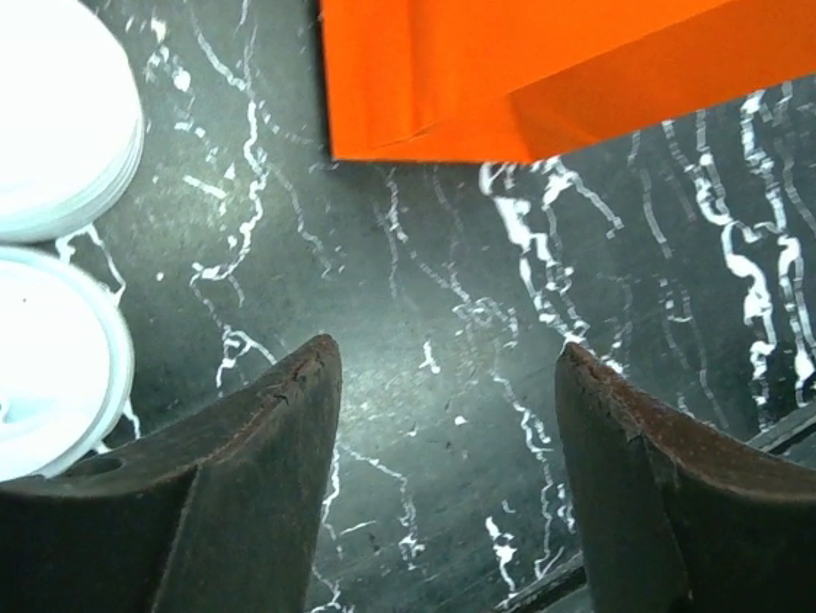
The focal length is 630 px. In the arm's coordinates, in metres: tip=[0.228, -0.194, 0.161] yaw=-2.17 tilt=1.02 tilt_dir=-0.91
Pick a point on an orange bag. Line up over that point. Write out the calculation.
Orange bag: at (524, 38)
Spot straight below the gripper: (307, 338)
Offset right in the picture ~ 0.049 m
Offset up in the picture ~ 0.104 m
Picture right, in the arm's axes = (cos(yaw), sin(yaw)) = (cos(-2.17), sin(-2.17)) = (-0.564, -0.826)
Picture up, in the arm's axes = (-sin(yaw), cos(yaw)) = (0.826, -0.564)
Move = offset right * picture right + offset up * picture up = 0.049 * (-0.564, -0.826) + 0.104 * (0.826, -0.564) = (0.058, -0.099) m
Target = tip + move = (0.228, -0.194) + (0.058, -0.099) = (0.286, -0.293) m
Length of the move = sqrt(0.058**2 + (-0.099)**2) = 0.115 m
Lined up before moving (within 0.02 m)? 0.115 >= 0.02, so no
